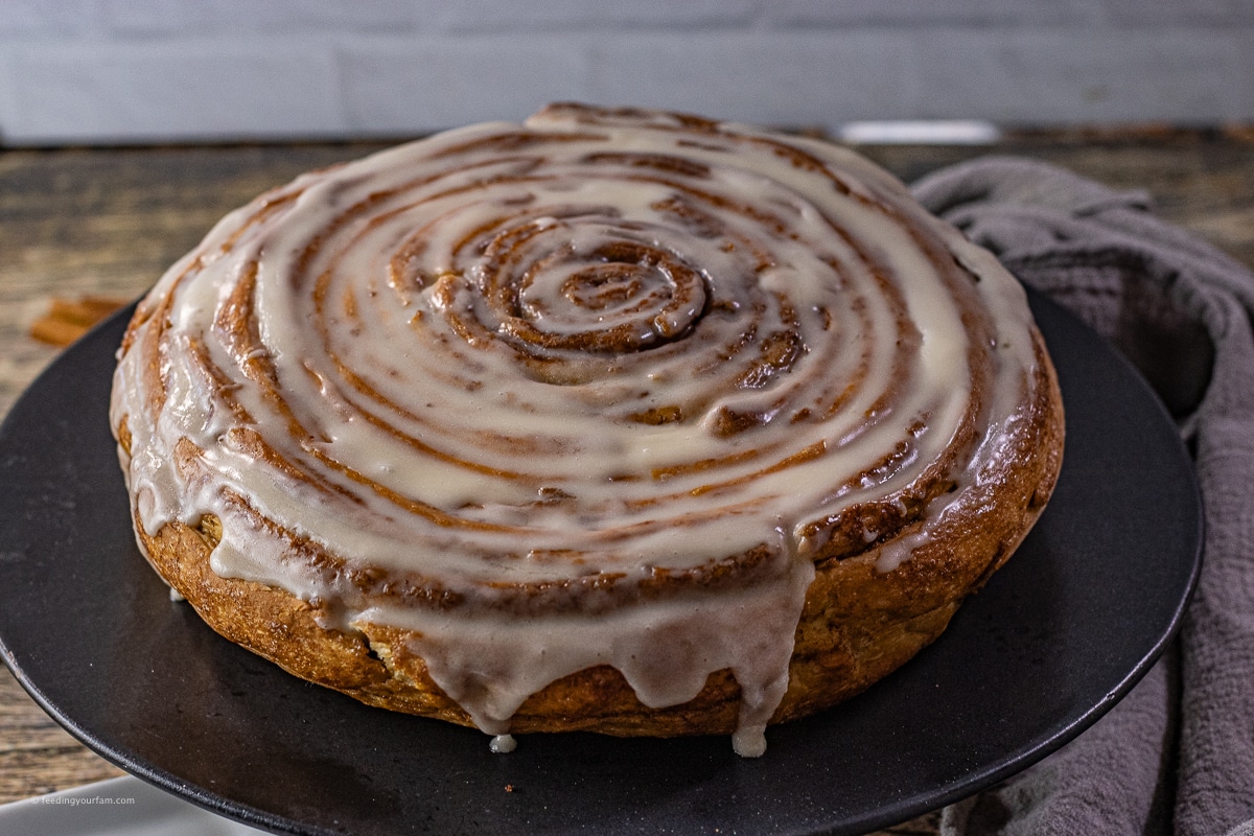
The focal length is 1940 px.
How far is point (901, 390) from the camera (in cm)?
49.0
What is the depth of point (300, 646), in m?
0.450
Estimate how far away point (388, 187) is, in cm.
56.7
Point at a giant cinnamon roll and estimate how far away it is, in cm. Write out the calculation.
Pixel: (585, 428)
Opposite edges: (112, 421), (1060, 421)
Apparent span = 1060 - 112 = 948 px
Real span ≈ 23.5 cm
Distance from the camera = focal length × real span / apparent span = 1940 × 23.5 / 948 = 48.1 cm
